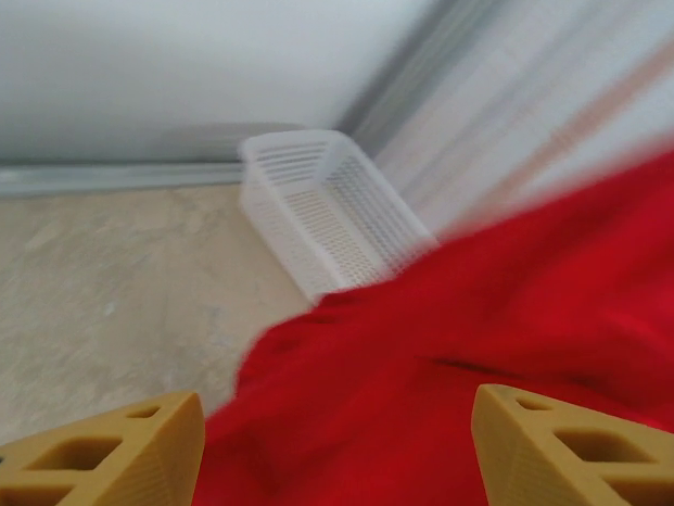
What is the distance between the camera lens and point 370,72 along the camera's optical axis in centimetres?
79.1

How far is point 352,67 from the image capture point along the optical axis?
75.0cm

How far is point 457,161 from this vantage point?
748 millimetres

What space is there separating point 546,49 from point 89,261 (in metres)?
0.689

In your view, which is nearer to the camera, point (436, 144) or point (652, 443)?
point (652, 443)

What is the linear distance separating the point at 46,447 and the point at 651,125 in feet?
2.367

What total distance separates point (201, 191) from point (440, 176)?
419 mm

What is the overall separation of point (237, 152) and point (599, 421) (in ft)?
2.510

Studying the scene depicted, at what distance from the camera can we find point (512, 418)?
0.075 meters

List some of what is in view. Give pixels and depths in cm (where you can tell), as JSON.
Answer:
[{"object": "red cloth", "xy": [421, 395]}, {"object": "white basket", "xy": [323, 216], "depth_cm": 74.9}]

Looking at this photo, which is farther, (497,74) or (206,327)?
(497,74)

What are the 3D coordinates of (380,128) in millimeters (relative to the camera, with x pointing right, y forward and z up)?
(84, 823, 242)

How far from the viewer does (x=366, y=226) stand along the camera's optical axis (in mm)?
762

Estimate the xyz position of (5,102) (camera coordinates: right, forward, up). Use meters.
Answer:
(-0.369, 0.461, 0.168)

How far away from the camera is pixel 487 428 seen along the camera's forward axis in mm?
87

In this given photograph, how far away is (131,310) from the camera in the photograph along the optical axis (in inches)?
17.94

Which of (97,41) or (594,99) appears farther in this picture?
(594,99)

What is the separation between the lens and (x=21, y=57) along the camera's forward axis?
1.419ft
